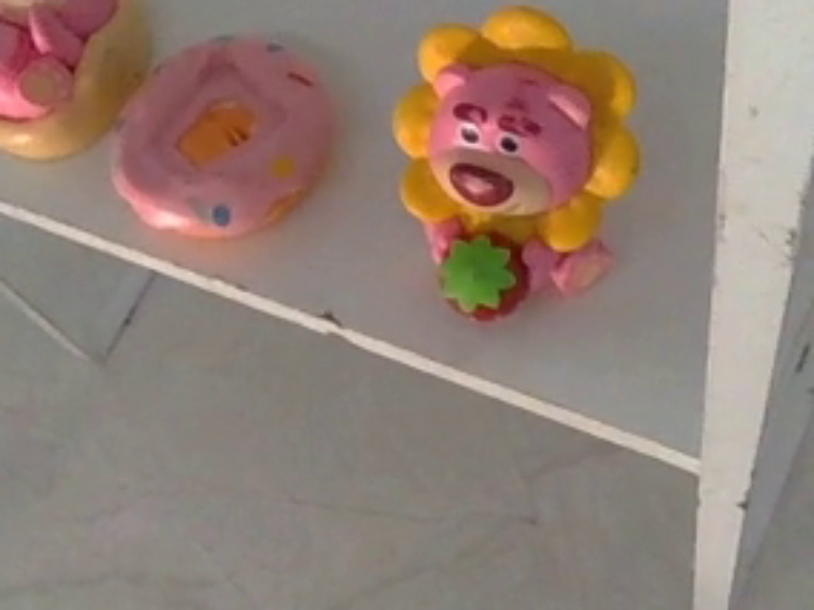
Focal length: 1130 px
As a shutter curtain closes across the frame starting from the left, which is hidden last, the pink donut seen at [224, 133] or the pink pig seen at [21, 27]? the pink donut
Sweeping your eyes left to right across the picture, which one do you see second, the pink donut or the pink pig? the pink donut
